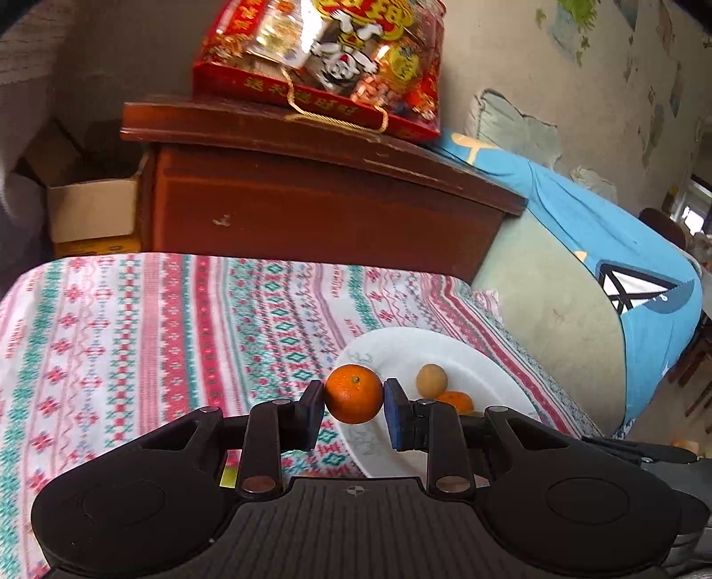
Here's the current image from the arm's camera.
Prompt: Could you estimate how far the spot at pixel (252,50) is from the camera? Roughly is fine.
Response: 33 centimetres.

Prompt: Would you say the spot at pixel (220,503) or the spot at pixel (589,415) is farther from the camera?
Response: The spot at pixel (589,415).

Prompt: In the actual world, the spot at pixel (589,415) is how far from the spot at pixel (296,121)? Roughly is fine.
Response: 47 centimetres.

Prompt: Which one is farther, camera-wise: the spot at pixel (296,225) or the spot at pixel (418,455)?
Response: The spot at pixel (296,225).

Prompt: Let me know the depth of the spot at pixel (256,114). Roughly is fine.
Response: 21 centimetres.

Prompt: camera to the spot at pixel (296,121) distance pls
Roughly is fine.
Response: 23 centimetres.

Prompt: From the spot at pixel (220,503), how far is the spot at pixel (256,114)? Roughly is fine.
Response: 25 centimetres.

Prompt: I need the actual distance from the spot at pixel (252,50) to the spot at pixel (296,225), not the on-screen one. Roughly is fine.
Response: 28 centimetres.

